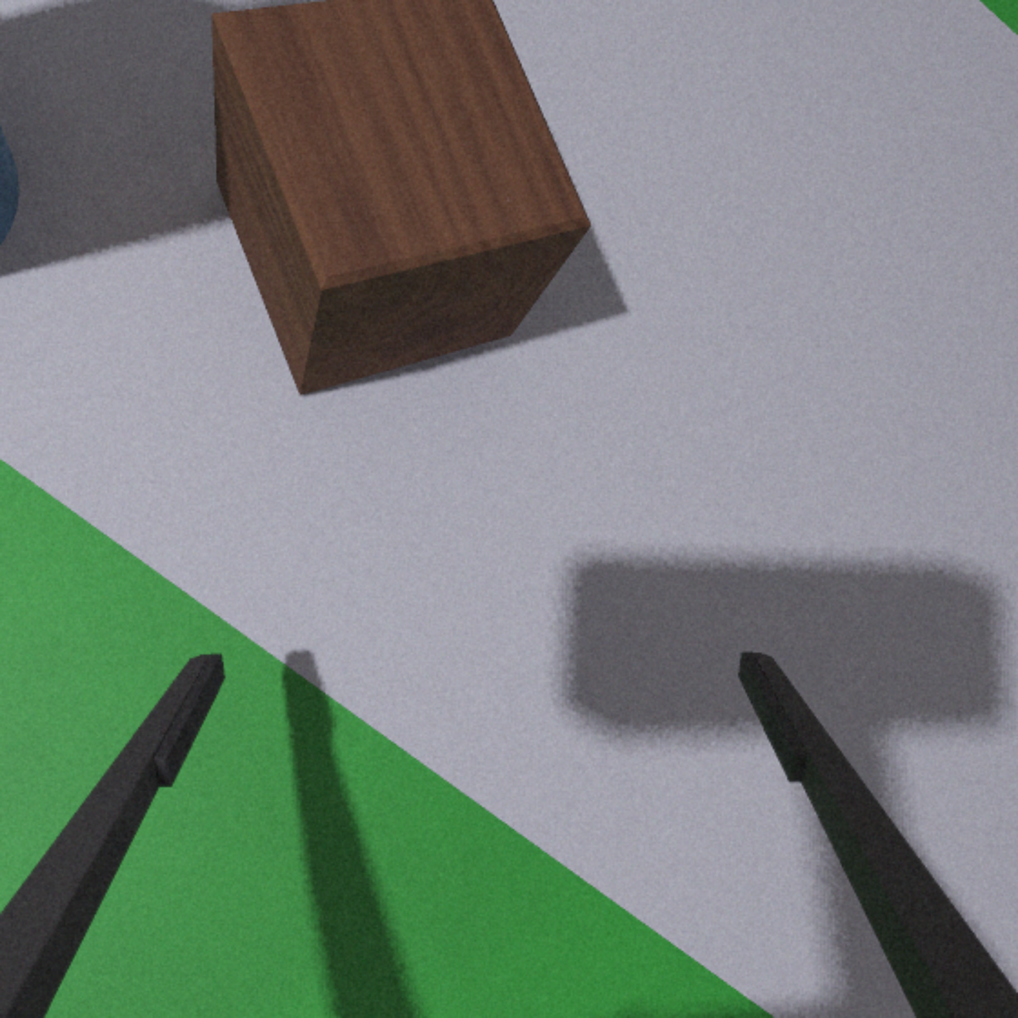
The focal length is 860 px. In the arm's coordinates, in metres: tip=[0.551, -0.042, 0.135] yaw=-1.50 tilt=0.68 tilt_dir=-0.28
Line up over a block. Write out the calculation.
Block: pixel (386, 179)
Going straight down, the gripper lands at: (429, 675)
Error right in the image ≈ -0.019 m
Error up in the image ≈ 0.075 m
Image right, in the arm's axes = (cos(yaw), sin(yaw)) = (cos(-1.50), sin(-1.50)) = (0.071, -0.997)
Image up, in the arm's axes = (-sin(yaw), cos(yaw)) = (0.997, 0.071)
Move = error right · image right + error up · image up = -0.019 · (0.071, -0.997) + 0.075 · (0.997, 0.071) = (0.073, 0.024) m
Target = tip + move = (0.551, -0.042) + (0.073, 0.024) = (0.624, -0.018) m
Length of the move = √(0.073² + 0.024²) = 0.077 m
Lined up already (within 0.02 m)? 0.077 ≥ 0.02, so no
